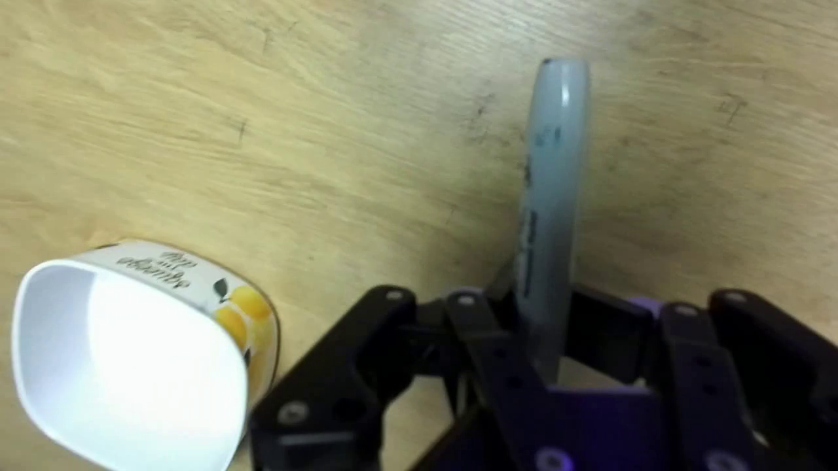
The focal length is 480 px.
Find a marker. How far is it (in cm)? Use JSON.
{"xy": [556, 176], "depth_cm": 12.8}
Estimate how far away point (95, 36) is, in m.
0.321
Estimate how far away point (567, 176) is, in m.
0.128
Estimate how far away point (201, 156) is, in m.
0.338
